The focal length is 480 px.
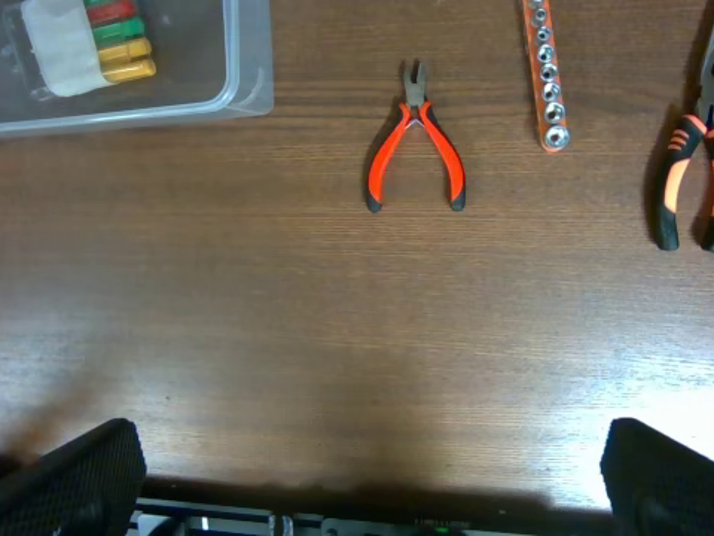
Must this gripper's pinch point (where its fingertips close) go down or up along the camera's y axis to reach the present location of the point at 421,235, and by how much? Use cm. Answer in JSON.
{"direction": "up", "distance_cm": 6.0}

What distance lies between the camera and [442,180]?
1.206 feet

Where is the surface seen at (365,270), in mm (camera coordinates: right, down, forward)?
(7, 2, 390)

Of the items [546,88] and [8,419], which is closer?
[546,88]

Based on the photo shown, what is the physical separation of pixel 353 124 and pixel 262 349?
7.94 inches

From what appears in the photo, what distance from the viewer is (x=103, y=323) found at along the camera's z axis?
443 millimetres

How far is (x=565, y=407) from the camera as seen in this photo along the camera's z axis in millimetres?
377

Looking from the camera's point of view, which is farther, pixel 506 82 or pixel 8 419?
pixel 8 419

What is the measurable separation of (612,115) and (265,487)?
0.418 metres

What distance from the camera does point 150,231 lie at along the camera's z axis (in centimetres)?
41.9

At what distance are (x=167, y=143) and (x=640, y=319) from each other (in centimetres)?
40.0

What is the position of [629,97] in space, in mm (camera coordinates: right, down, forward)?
(193, -121, 335)

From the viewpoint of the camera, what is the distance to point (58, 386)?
1.518 feet

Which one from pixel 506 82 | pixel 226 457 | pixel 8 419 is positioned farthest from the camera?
pixel 8 419

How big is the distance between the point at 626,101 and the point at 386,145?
0.568 feet

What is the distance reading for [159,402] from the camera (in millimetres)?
445

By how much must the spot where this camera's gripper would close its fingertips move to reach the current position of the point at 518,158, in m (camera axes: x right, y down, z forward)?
(0.118, -0.116, 0.260)

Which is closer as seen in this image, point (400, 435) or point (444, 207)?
point (444, 207)

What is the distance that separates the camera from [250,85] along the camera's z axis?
1.080ft

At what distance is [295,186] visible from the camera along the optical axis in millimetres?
389

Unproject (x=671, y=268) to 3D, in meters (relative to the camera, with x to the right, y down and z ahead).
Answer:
(0.231, 0.001, 0.347)

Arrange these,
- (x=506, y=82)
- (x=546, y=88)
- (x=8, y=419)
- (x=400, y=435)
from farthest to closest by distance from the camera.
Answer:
(x=8, y=419)
(x=400, y=435)
(x=506, y=82)
(x=546, y=88)

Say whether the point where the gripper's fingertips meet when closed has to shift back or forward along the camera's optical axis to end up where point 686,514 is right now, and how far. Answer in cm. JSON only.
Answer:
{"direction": "back", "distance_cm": 2.5}

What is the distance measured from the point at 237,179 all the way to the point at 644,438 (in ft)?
1.192

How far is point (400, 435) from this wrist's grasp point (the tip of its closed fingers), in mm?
331

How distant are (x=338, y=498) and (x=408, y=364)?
0.464 ft

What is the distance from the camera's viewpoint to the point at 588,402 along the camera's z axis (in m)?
0.373
